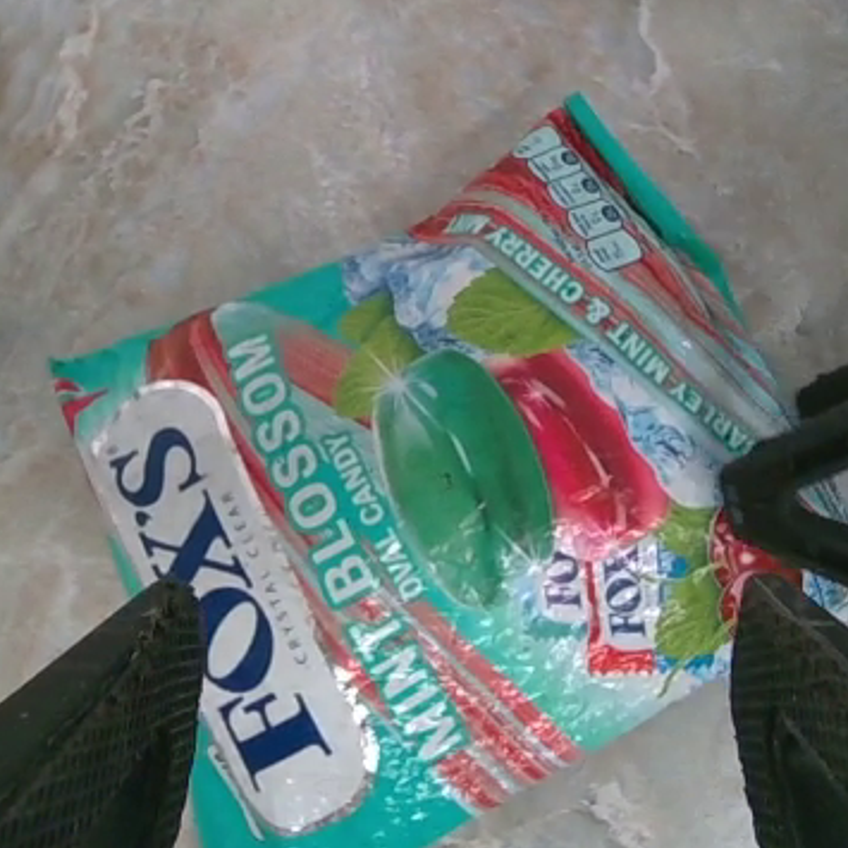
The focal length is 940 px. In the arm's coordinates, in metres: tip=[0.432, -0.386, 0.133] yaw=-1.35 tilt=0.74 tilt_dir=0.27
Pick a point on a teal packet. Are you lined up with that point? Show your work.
Teal packet: pixel (421, 466)
Going straight down, the gripper lands at: (486, 594)
Error right in the image ≈ -0.013 m
Error up in the image ≈ 0.025 m
Image right, in the arm's axes = (cos(yaw), sin(yaw)) = (cos(-1.35), sin(-1.35)) = (0.219, -0.976)
Image up, in the arm's axes = (-sin(yaw), cos(yaw)) = (0.976, 0.219)
Move = error right × image right + error up × image up = -0.013 × (0.219, -0.976) + 0.025 × (0.976, 0.219) = (0.022, 0.018) m
New position = tip + move = (0.432, -0.386) + (0.022, 0.018) = (0.454, -0.368) m
Distance to move = √(0.022² + 0.018²) = 0.028 m
Lined up (within 0.02 m)? 0.028 ≥ 0.02, so no
